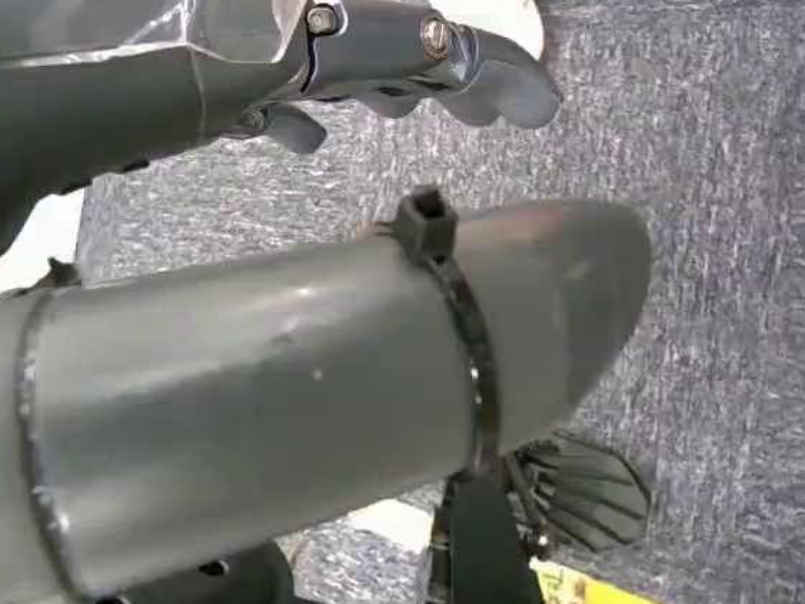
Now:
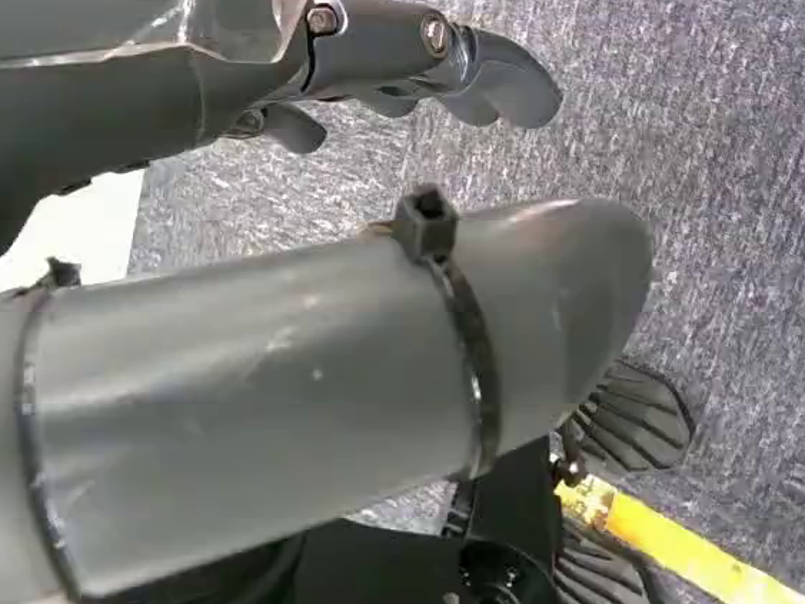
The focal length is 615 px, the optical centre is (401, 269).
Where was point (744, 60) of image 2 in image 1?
[628, 151]
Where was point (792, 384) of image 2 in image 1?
[730, 436]
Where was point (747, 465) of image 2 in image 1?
[706, 526]
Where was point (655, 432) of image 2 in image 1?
[614, 507]
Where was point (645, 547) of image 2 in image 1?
out of view
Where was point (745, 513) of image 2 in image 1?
[714, 577]
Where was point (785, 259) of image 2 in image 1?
[698, 320]
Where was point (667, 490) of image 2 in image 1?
[636, 567]
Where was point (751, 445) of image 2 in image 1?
[705, 504]
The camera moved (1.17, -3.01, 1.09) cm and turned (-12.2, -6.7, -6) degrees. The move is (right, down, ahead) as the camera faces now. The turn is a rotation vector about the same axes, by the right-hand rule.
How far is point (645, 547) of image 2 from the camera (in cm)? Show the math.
Match in image 1: out of view, so can't triangulate
Estimated depth ≈ 60.3 cm
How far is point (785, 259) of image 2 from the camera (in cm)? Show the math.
Match in image 1: (698, 320)
Lens distortion: small
Without the rotation = (698, 320) rotated by (12.2, 6.7, 6) degrees = (792, 225)
Parallax in y = 225 − 259 = -34 px
Pixels from centre = 225 − 269 = -44 px
Depth = (focal length × move down − pixels from centre × move ahead) / parallax = (615 × (-3.01) − (-44) × 1.09) / (-34) = (-1851.15 − (-47.96)) / (-34) = -1803.19 / (-34) = 53.0 cm
